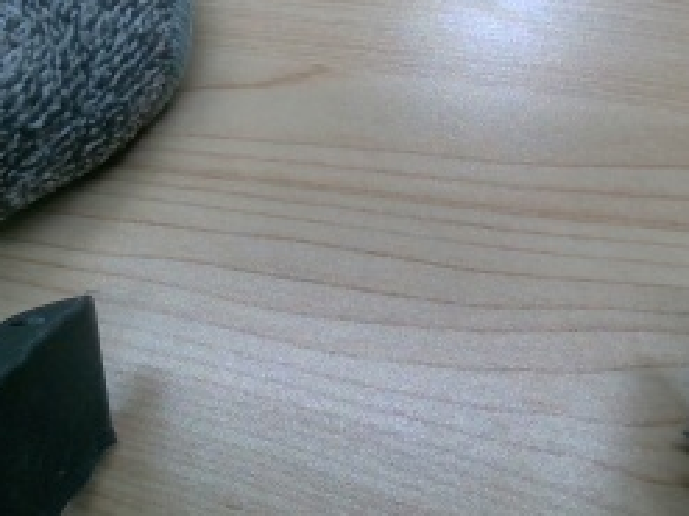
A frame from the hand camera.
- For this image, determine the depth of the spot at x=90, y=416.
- 7.9 cm.
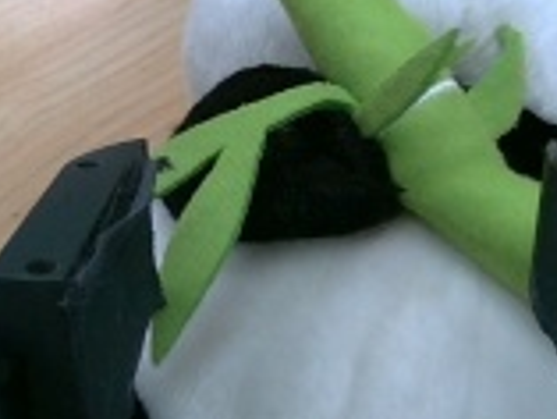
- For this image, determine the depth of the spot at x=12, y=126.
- 24.5 cm.
